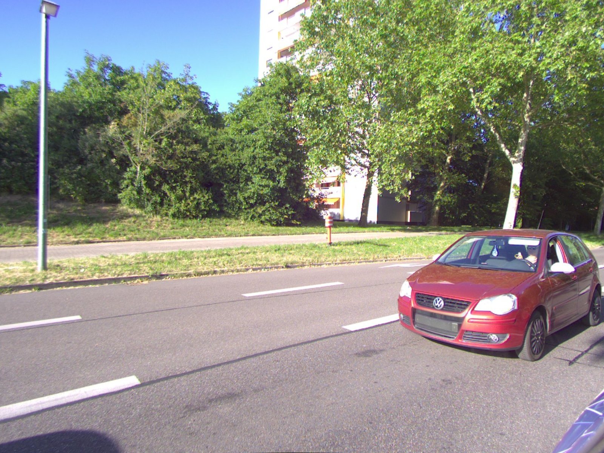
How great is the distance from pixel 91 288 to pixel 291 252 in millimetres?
6921

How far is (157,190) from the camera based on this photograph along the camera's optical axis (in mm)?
19671

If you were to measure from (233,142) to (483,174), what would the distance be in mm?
30882

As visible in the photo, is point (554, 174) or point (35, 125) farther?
point (554, 174)

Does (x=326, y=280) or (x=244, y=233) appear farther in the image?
(x=244, y=233)

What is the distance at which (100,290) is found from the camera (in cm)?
799

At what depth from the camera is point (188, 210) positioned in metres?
20.0

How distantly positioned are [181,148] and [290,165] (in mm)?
6603

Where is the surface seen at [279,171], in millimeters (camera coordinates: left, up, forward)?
(1386, 3222, 22777)

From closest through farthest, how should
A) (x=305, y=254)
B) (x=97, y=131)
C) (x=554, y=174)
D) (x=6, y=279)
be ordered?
(x=6, y=279), (x=305, y=254), (x=97, y=131), (x=554, y=174)

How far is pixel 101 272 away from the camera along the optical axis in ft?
29.9

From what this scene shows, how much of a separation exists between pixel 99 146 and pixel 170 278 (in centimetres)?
1310

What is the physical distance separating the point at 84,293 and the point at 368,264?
872 cm

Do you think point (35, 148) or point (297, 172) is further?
point (297, 172)

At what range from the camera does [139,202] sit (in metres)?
18.9

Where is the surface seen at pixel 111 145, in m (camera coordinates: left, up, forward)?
(10.19, 4.17, 19.82)

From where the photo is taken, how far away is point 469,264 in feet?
16.8

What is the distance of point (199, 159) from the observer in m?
21.6

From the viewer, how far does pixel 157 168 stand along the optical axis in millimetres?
20423

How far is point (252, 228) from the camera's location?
67.4ft

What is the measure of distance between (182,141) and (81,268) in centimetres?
1457

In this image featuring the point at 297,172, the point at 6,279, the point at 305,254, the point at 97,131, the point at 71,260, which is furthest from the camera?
the point at 297,172

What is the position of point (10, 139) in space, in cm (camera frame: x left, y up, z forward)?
(1436, 409, 1819)
